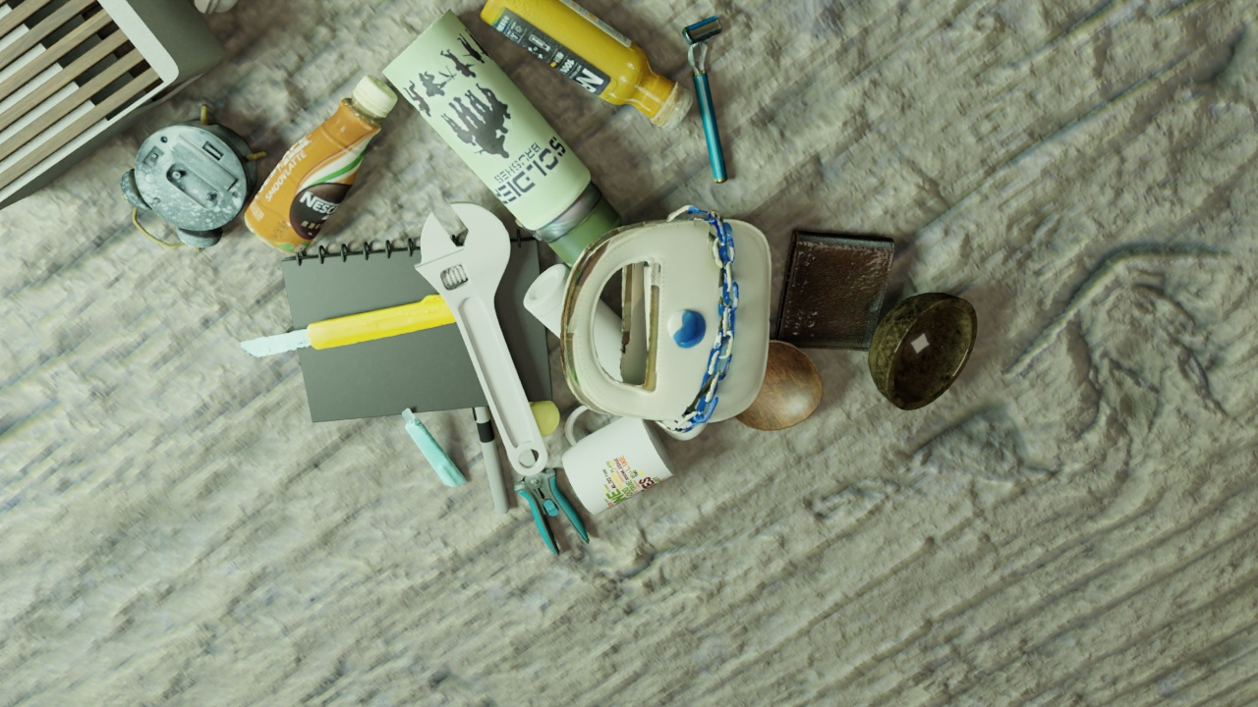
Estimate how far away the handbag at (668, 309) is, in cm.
79.1
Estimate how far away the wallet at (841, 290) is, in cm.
88.2
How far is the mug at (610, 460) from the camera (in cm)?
91.0
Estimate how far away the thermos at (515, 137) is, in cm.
77.2
